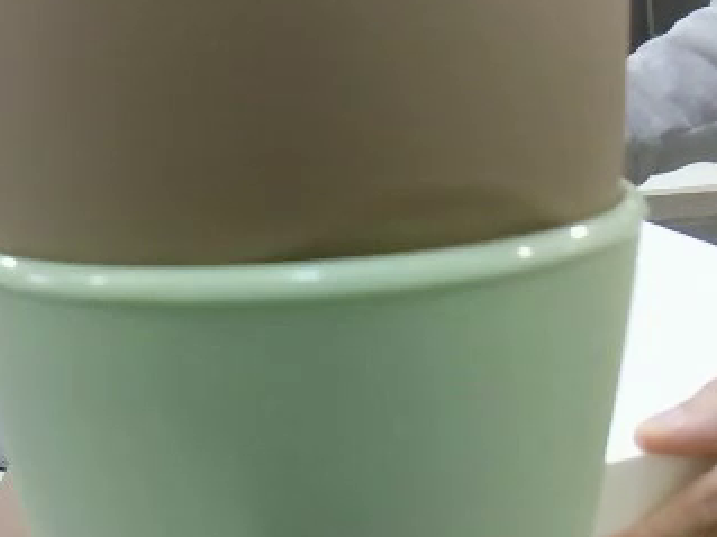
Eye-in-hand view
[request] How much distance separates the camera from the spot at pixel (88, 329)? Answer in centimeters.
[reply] About 6.1 cm from the camera.
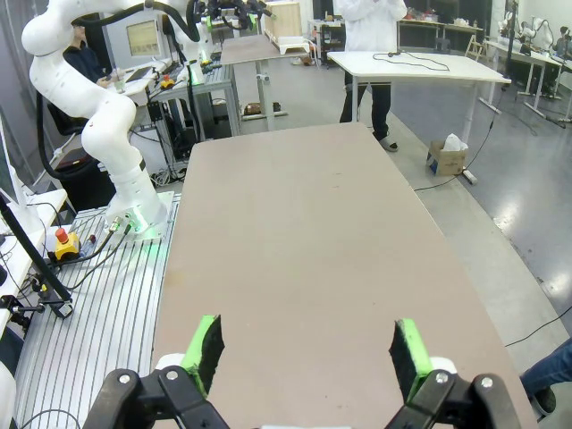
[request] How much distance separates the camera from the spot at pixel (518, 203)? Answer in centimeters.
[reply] About 202.4 cm from the camera.
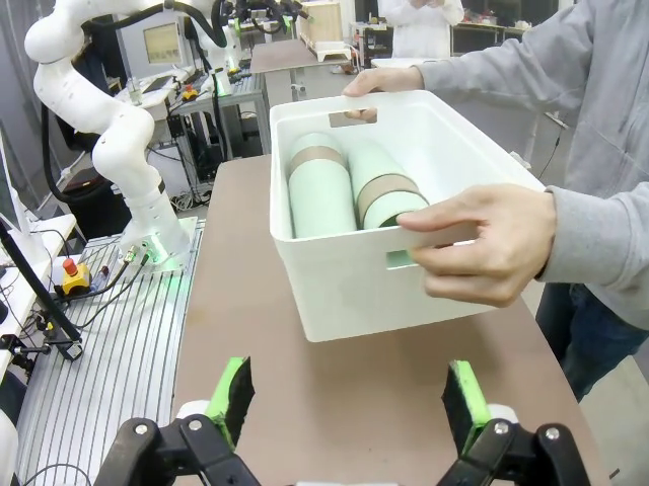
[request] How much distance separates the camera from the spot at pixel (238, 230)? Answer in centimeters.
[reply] About 80.4 cm from the camera.
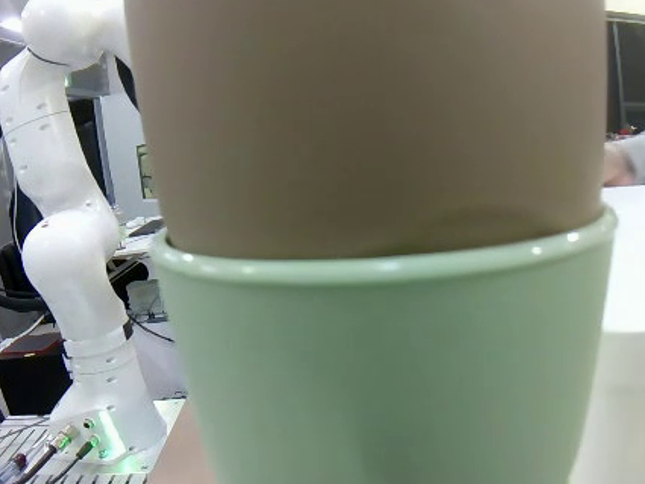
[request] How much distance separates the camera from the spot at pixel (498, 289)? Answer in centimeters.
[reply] About 6.1 cm from the camera.
